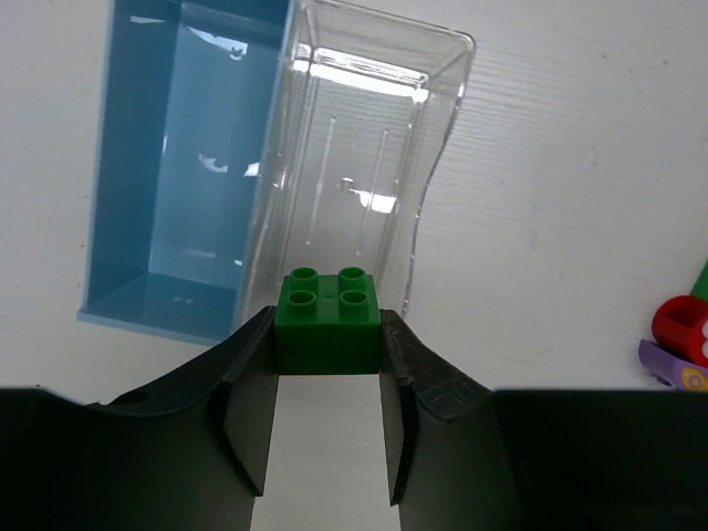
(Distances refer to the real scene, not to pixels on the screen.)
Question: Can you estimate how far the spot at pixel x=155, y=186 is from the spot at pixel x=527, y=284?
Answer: 24.2 cm

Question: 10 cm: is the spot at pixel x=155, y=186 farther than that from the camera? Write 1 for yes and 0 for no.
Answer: 1

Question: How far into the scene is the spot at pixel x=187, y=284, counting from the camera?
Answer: 26.7 cm

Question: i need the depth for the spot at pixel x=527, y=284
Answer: 28.6 cm

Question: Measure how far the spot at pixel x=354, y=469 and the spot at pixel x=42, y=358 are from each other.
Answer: 22.8 cm

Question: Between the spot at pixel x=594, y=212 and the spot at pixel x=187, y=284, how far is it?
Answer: 26.1 cm

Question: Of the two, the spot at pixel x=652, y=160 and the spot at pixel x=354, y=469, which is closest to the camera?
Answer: the spot at pixel x=652, y=160

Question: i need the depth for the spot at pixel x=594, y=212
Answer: 27.6 cm

